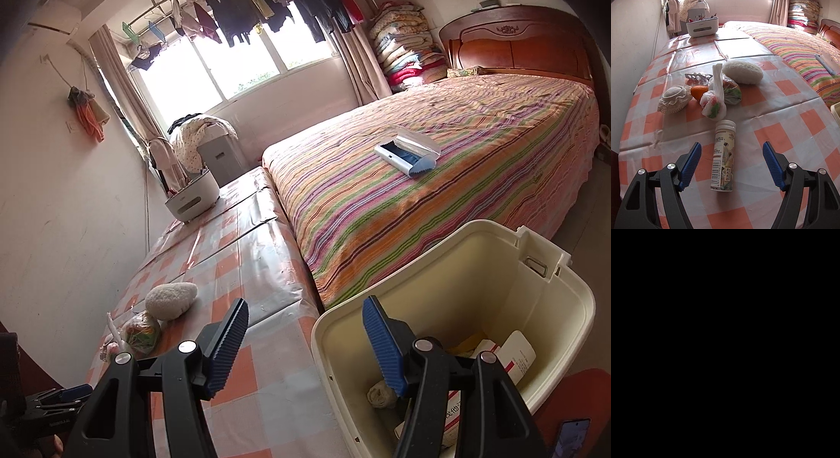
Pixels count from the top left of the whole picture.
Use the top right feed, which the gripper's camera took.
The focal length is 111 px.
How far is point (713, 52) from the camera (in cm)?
38.0
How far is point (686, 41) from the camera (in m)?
0.514
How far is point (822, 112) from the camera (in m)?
0.209
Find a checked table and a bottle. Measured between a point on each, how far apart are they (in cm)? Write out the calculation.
Checked table: at (776, 124), depth ≈ 19.5 cm
Bottle: at (723, 157), depth ≈ 13.7 cm
Difference across the image ≈ 10.1 cm
Depth difference = 19.5 - 13.7 = 5.8 cm
Distance = √(difference across the image² + depth difference²) = √(10.1² + 5.8²) = 11.6 cm
